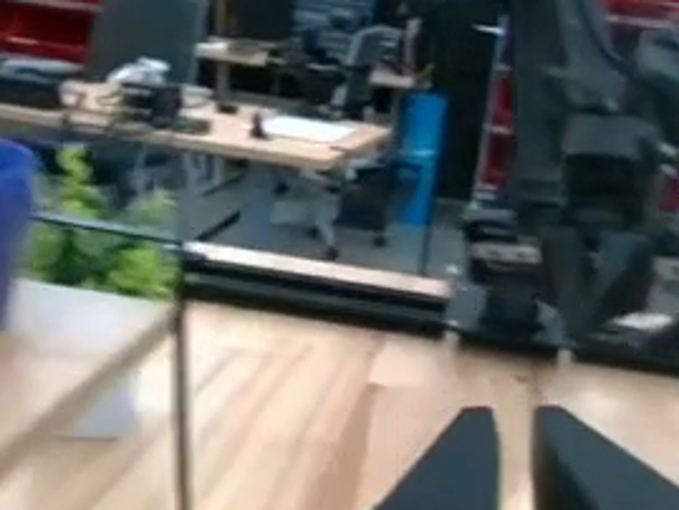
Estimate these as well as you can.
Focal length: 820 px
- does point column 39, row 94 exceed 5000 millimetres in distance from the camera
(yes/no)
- No
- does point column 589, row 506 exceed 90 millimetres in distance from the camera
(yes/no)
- No
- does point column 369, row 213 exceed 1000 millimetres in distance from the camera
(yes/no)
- Yes
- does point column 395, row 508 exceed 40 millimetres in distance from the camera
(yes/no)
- Yes
